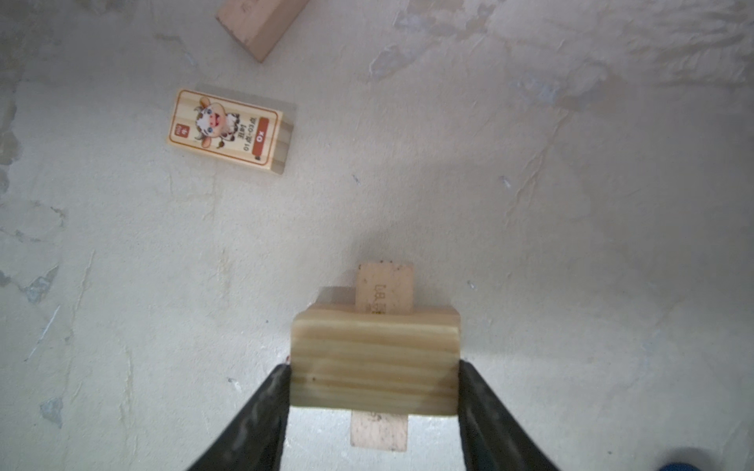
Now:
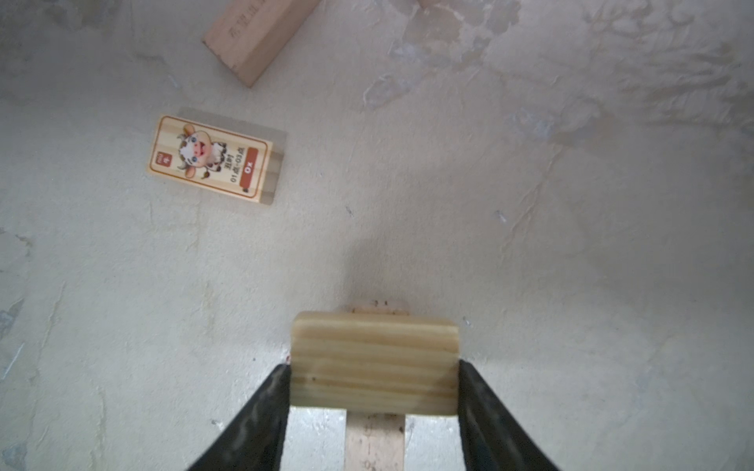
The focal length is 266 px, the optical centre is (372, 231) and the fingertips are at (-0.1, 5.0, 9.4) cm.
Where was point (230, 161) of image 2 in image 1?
[243, 131]
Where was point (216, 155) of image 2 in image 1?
[230, 125]
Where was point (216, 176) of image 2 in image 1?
[230, 145]
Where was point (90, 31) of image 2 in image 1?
[113, 15]
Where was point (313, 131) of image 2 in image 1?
[321, 102]
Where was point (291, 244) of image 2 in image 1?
[301, 211]
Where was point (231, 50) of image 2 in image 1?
[242, 24]
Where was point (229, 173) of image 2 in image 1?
[242, 142]
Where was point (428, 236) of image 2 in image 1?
[433, 202]
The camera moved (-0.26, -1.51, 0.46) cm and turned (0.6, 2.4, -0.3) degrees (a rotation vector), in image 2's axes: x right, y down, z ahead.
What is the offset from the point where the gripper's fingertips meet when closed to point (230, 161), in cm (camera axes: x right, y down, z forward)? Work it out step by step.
In image 1: (243, 131)
Lens distortion: small
With the camera's turn undone = (243, 131) rotated by (-0.6, -2.4, 0.3) degrees = (230, 131)
Shift in y = 131 − 161 = -30 px
Pixels from centre = 131 − 231 = -100 px
Depth = (focal length × move down − pixels from centre × move ahead) / shift = (266 × (-1.51) − (-100) × 0.46) / (-30) = (-401.66 − (-46)) / (-30) = -355.66 / (-30) = 11.9 cm
Right of the camera = (x − centre x) × depth / focal length = (230 − 372) × 11.9 / 266 = -6.4 cm
Down from the camera = (y − centre y) × depth / focal length = (161 − 231) × 11.9 / 266 = -3.1 cm
From the fingertips = (right, down, depth) − fingertips = (-6.4, -3.1, 11.9) − (-0.1, 5.0, 9.4) = (-6.3, -8.1, 2.5) cm
Would the fingertips close on that exact spot? no
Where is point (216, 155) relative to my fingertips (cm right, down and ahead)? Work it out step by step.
In image 1: (230, 125)
Lens distortion: small, but non-square pixels can throw off triangulation
Estimated depth ≈ 12.9 cm
Right of the camera ≈ -7.6 cm
Down from the camera ≈ -3.5 cm
From the fingertips = (right, down, depth) − fingertips = (-7.6, -3.5, 12.9) − (-0.1, 5.0, 9.4) = (-7.5, -8.5, 3.5) cm
Would the fingertips close on that exact spot? no
